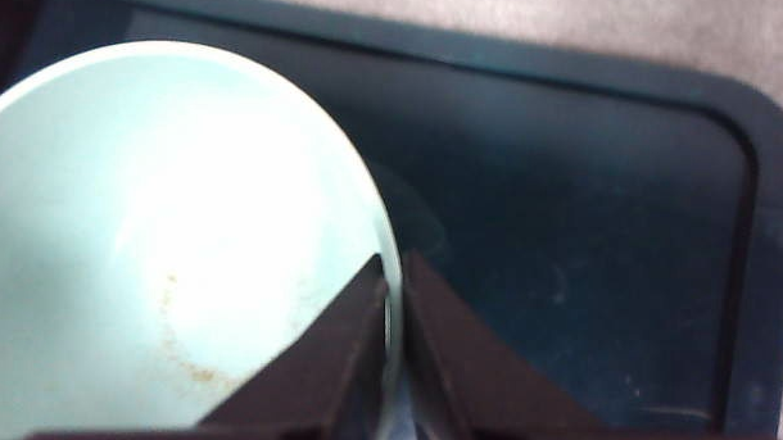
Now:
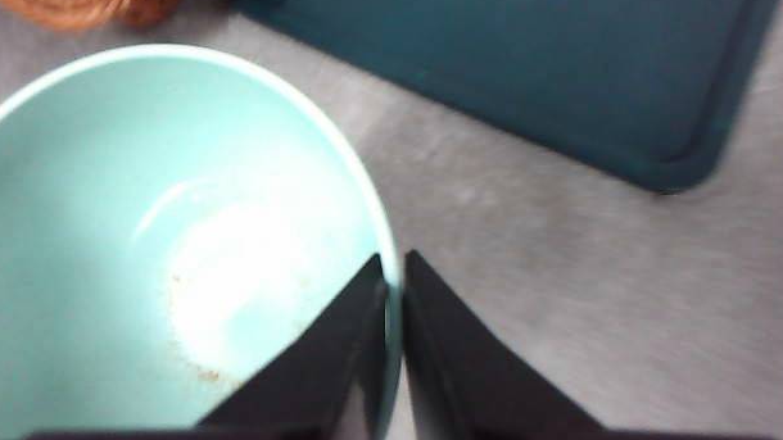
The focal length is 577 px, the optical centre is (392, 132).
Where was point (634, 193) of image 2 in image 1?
out of view
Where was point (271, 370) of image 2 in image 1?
on the gripper
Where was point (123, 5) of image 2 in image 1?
out of view
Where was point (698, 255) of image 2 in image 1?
out of view
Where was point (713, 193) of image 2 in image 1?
out of view
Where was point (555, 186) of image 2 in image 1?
out of view
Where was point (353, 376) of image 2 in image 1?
on the gripper
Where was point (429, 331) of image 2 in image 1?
on the gripper
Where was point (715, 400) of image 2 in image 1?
out of view
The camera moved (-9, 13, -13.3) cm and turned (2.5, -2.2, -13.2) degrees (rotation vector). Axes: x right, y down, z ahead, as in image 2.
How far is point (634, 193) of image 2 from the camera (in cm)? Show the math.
Match in image 1: out of view, so can't triangulate
Depth ≈ 26.0 cm
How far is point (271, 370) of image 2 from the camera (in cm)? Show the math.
Match in image 1: it moves with the camera, so can't triangulate
Depth ≈ 7.8 cm
